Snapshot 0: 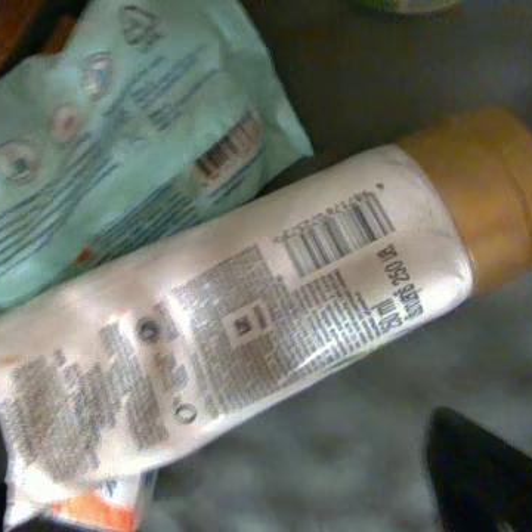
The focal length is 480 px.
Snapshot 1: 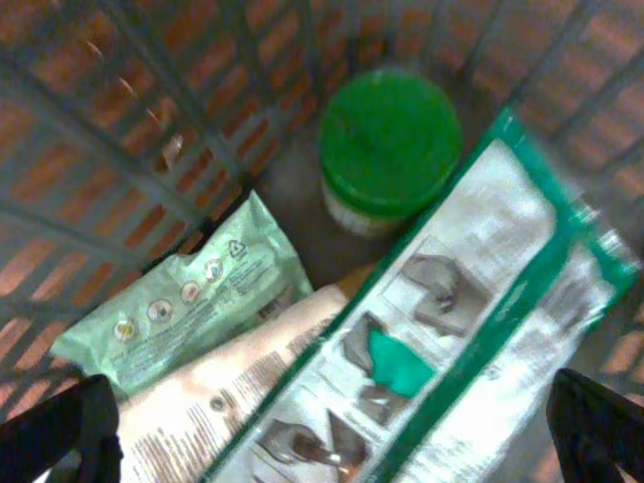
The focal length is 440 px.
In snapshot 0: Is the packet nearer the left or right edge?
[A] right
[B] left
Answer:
[B]
